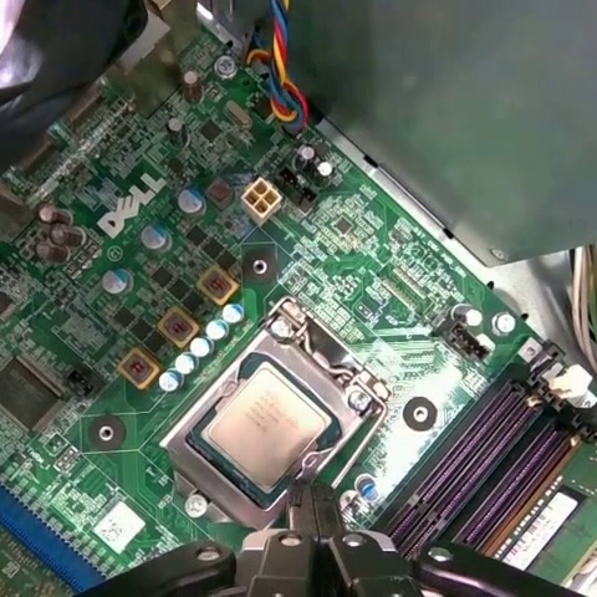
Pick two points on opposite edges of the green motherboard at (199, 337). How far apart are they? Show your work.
Real span ≈ 16.0 cm
Endpoints: (38, 515), (356, 166)
Span in the image = √((356 - 38)² + (515 - 166)²) = 472 px
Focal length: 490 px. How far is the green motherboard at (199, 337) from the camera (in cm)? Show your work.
Depth = focal length × real span / span in the image = 490 × 16.0 / 472 = 16.6 cm
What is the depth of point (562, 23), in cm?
8.7
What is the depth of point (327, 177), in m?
0.163
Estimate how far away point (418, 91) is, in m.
0.132
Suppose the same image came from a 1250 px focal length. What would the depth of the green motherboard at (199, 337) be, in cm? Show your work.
Depth = focal length × real span / span in the image = 1250 × 16.0 / 472 = 42.4 cm
